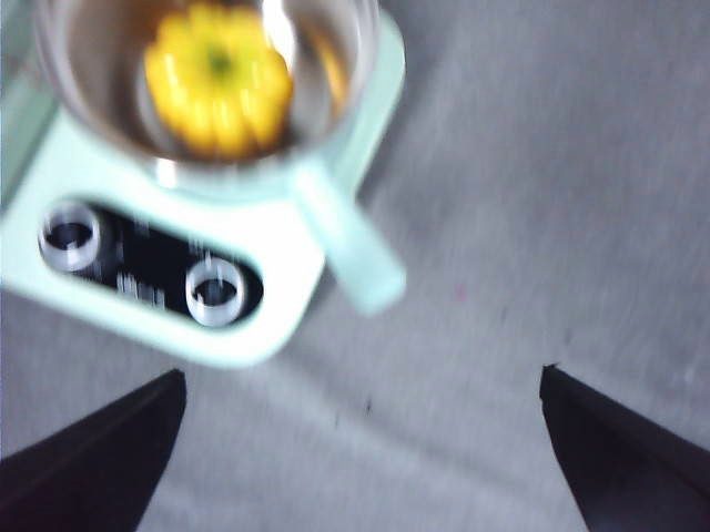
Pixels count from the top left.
Find the real distance, not the image one, between the surface at (x=220, y=500) and the surface at (x=638, y=85). I need it in millimeters. Digits only. 447
Find the real distance, not the image one, between the surface at (x=446, y=39) and the surface at (x=612, y=89). I need it in millimeters. Digits only. 140
Find the real distance, not the image one, between the surface at (x=214, y=446) and the surface at (x=375, y=422). I need it in millimeters. Digits only. 113
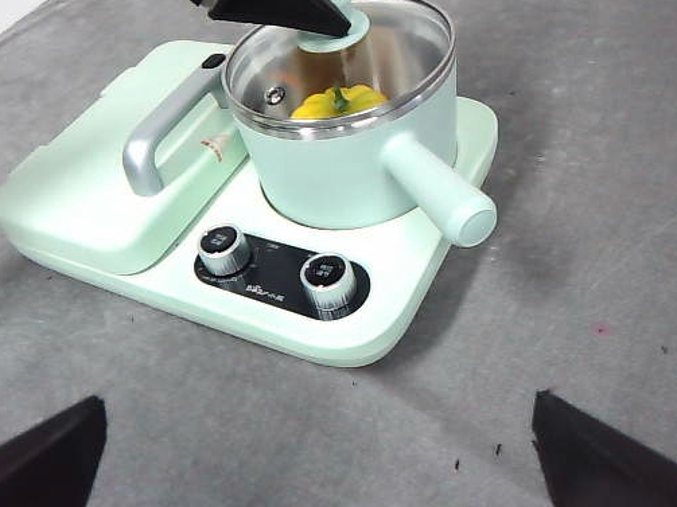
Find the real distance, not the image one, between the surface at (x=267, y=320) and the surface at (x=596, y=131). I need it in millimeters. Digits only. 330
Find the real distance, not the image one, between the surface at (x=385, y=180) and the surface at (x=366, y=387). I need it in millimeters. Digits only. 137
Find the real distance, not the image one, between the surface at (x=384, y=162) and the surface at (x=135, y=272). I need it in millimeters. Digits only. 196
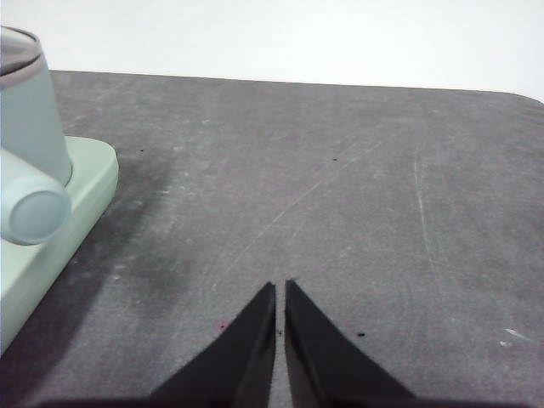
Find the real distance, not the image one, between the surface at (x=133, y=30) and the surface at (x=484, y=188). I need it in millimeters. Digits only. 587
Find the real distance, not the image one, between the surface at (x=421, y=290) and the surface at (x=311, y=211). I need it in millimeters. Digits only. 120
Find the real distance, not the image one, between the surface at (x=322, y=202) and the surface at (x=320, y=372). I need it in millimeters. Digits only. 302
